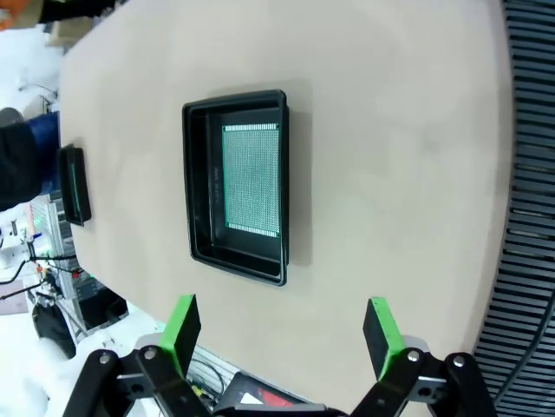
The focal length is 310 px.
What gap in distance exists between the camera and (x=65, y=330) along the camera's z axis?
1490mm

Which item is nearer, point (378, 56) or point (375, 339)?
point (375, 339)

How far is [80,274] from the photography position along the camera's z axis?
172.4cm

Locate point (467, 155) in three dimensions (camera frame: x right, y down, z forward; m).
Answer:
(0.151, -0.048, 0.209)

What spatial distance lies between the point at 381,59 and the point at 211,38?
8.20 inches

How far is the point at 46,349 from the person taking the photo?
0.60 m

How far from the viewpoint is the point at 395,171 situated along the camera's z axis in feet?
0.81

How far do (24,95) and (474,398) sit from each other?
142.65 inches

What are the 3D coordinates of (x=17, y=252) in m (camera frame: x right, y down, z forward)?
(-1.462, 0.201, 1.308)

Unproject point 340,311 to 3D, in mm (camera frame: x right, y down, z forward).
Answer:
(67, 99, 309)

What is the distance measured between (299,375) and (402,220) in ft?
0.80

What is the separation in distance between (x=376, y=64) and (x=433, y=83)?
0.168 ft

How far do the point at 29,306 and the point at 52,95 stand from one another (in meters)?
2.12

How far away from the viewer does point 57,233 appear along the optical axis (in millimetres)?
1467

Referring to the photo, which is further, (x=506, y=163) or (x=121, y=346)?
(x=121, y=346)

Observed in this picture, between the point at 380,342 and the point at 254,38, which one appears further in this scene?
the point at 254,38

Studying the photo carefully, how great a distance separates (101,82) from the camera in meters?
0.49

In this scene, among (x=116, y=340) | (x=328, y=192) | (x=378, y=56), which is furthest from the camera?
(x=116, y=340)

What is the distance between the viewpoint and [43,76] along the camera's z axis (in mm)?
2346

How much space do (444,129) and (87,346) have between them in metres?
0.89

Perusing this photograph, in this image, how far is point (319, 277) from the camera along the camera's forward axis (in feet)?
1.03

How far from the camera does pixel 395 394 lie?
73 mm

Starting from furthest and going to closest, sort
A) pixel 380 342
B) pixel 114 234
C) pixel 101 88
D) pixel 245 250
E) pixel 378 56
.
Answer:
pixel 114 234, pixel 101 88, pixel 245 250, pixel 378 56, pixel 380 342
